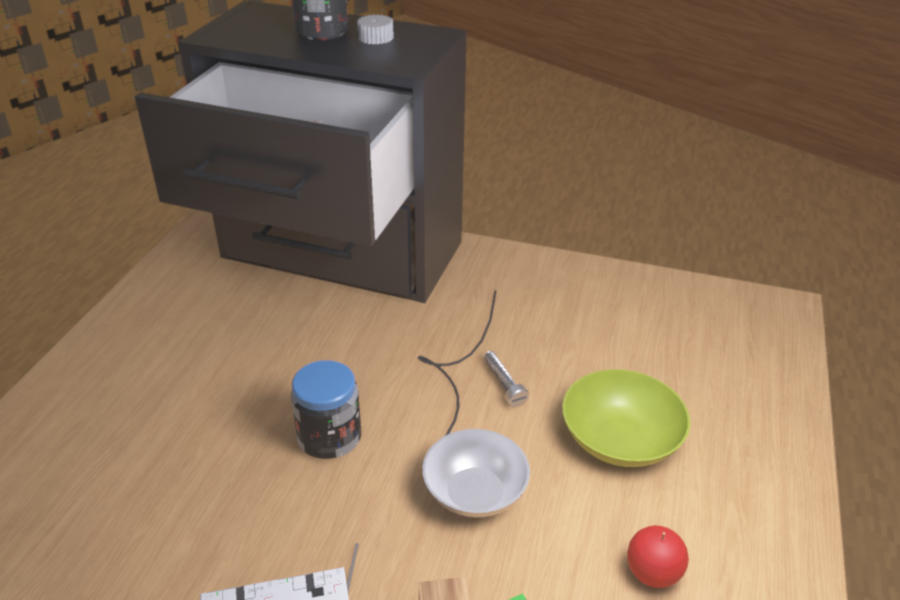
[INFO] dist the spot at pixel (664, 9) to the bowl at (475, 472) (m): 2.646
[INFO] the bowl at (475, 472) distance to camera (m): 0.984
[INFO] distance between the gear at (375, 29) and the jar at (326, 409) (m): 0.503
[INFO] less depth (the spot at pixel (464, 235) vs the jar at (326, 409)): jar at (326, 409)
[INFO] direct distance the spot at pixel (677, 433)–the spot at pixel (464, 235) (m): 0.522
